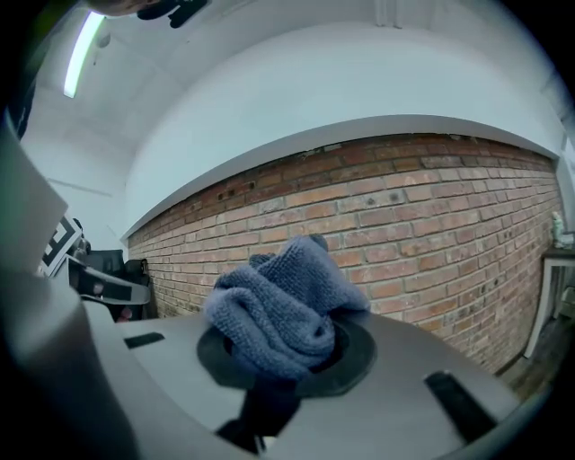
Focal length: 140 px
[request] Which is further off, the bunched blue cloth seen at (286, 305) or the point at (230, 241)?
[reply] The point at (230, 241).
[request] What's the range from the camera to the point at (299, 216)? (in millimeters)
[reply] Roughly 492 millimeters.
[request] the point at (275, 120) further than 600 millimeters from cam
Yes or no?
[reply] No.
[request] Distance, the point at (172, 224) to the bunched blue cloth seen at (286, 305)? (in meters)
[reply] Roughly 1.121 meters.
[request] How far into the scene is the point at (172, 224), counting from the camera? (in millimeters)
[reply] Roughly 794 millimeters.
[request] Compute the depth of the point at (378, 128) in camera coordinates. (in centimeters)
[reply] Roughly 35.0 centimeters.
